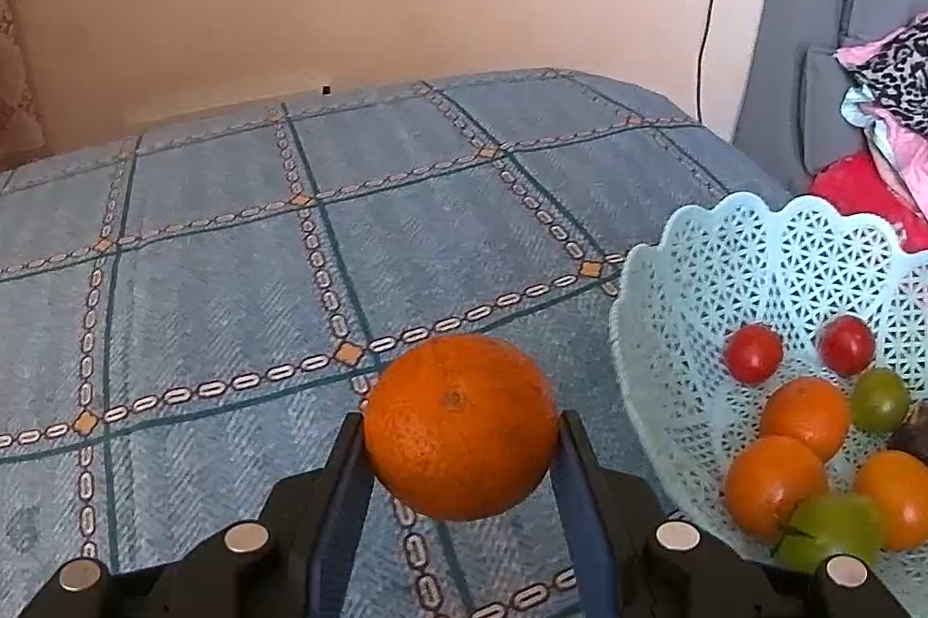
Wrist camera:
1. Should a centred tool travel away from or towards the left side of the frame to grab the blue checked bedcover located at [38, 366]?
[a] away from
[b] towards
b
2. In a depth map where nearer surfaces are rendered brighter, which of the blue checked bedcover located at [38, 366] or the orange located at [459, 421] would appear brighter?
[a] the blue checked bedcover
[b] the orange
b
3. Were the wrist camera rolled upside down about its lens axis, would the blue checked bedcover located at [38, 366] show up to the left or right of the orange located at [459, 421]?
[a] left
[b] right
b
